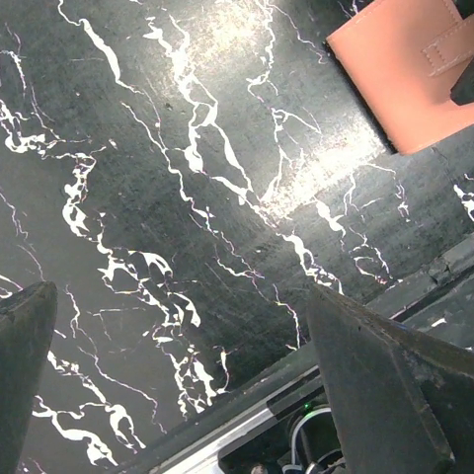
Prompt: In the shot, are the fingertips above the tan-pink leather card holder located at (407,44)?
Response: No.

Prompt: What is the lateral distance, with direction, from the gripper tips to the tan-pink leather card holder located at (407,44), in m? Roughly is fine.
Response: About 0.15 m right, I think.

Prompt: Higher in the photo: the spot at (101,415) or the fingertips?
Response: In the photo, the fingertips appear higher than the spot at (101,415).

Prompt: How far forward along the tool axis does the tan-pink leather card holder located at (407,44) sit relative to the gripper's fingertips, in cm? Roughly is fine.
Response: About 20 cm along the axis.

